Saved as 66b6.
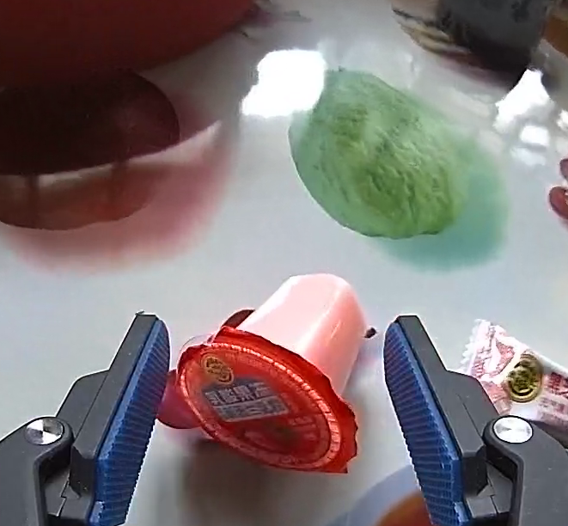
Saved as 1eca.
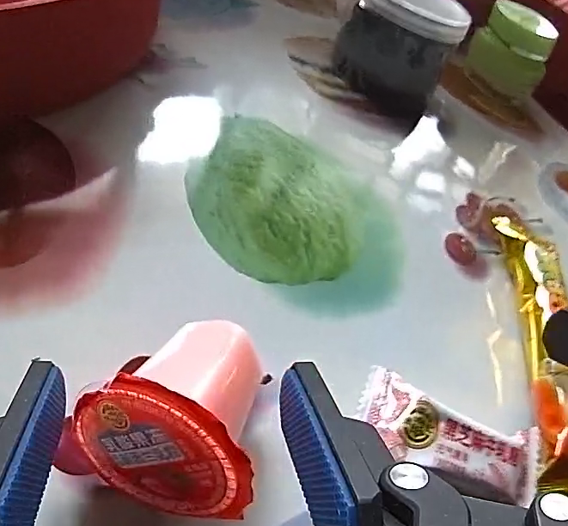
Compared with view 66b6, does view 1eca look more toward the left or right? right
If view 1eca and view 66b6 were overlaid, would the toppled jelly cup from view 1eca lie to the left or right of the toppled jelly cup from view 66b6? left
